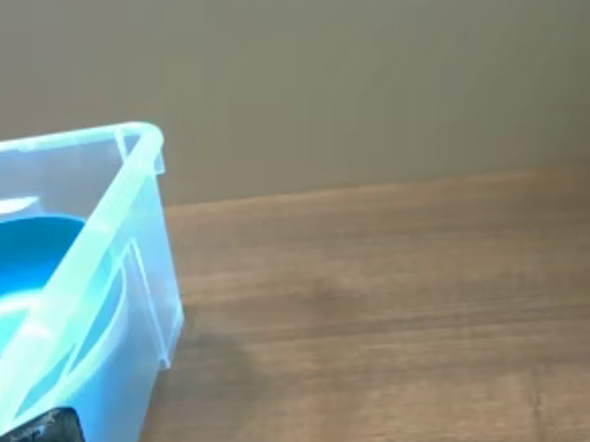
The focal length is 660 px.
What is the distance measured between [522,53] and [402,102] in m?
0.12

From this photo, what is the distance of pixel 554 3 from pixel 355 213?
25.3 cm

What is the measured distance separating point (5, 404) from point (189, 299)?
290 millimetres

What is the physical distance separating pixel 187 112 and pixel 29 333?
40.2 cm

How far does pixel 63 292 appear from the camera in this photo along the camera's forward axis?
11.02 inches

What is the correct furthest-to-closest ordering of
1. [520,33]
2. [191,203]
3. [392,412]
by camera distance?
[191,203], [520,33], [392,412]

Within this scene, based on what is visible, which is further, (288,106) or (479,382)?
(288,106)

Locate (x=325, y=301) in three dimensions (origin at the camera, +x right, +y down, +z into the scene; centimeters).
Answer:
(2.3, 5.7, 47.2)

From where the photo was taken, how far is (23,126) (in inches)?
25.89

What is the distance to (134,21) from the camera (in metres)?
0.59

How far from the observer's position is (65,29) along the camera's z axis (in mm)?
605

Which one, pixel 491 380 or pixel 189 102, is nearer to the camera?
pixel 491 380

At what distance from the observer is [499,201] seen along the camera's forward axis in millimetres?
553

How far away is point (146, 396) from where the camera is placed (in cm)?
40.4

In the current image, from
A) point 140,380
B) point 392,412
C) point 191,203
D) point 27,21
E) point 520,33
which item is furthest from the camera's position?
point 191,203

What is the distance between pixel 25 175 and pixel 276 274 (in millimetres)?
183

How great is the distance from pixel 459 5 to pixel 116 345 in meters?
0.39

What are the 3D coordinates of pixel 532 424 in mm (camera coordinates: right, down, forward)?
(123, 106, 328)

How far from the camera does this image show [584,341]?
1.220ft

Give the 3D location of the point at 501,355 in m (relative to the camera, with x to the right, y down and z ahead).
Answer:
(0.123, 0.080, 0.378)

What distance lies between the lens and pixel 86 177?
0.47 m

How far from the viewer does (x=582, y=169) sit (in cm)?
57.8

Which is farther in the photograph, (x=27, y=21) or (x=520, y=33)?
(x=27, y=21)
